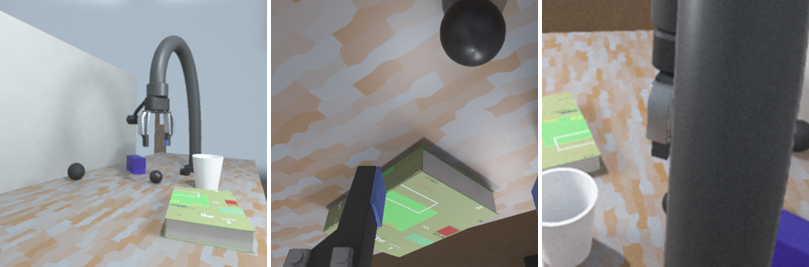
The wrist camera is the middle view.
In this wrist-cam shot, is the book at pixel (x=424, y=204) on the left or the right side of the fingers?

left

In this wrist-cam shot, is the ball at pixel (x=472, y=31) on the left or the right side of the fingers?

right

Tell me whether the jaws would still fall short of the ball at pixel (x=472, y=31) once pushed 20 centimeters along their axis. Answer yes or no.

No.

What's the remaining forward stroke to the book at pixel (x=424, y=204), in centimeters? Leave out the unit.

9.2

